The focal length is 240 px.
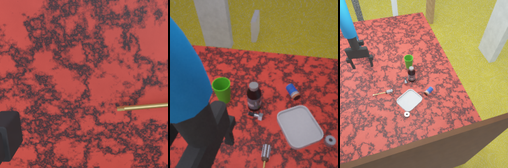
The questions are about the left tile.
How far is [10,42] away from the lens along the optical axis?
1.055ft

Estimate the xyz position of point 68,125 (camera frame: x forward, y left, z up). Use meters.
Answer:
(0.351, 0.022, -0.059)

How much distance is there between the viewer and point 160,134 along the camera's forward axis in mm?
343

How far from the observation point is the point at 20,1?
12.02 inches

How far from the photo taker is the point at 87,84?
0.329 meters

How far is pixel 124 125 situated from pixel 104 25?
0.464 ft

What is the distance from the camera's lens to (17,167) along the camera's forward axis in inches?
14.96

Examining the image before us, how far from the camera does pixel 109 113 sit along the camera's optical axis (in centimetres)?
34.0

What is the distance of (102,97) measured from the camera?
33.3cm

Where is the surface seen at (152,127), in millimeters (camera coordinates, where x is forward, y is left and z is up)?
(340, -98, -62)

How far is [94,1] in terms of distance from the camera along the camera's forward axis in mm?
297

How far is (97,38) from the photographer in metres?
0.309

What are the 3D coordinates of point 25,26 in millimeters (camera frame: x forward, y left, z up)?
(314, 71, 71)
